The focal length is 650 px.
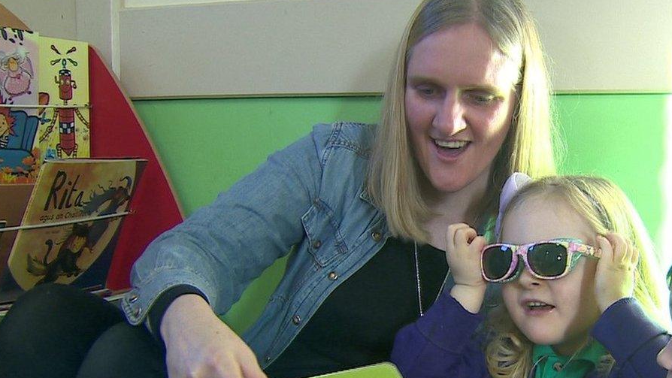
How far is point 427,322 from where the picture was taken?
82 cm

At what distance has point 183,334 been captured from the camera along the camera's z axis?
0.68 m

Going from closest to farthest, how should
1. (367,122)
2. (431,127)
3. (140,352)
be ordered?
(140,352) < (431,127) < (367,122)

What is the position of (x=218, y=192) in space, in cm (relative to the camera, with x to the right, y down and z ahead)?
(-23, 1, 128)

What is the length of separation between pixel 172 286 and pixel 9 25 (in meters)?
0.67

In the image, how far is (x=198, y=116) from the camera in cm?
128

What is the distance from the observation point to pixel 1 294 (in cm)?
103

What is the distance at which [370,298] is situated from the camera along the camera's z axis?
3.10ft

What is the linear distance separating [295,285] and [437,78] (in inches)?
14.9

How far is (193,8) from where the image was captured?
124 centimetres

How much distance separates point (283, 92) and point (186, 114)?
0.73 feet

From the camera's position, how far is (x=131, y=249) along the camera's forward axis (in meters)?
1.30

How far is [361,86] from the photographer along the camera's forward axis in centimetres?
115

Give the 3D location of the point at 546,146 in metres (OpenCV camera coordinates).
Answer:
(0.31, -0.06, 0.96)

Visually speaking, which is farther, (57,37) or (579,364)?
(57,37)

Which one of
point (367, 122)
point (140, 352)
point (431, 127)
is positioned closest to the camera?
point (140, 352)

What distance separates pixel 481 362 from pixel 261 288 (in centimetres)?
53

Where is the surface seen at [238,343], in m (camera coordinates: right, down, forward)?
(-0.10, 0.15, 0.64)

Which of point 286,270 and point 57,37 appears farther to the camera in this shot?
point 57,37

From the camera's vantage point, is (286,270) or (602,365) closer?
(602,365)

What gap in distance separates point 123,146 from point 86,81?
143 mm

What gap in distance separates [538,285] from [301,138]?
44 centimetres

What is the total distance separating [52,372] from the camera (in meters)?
0.77
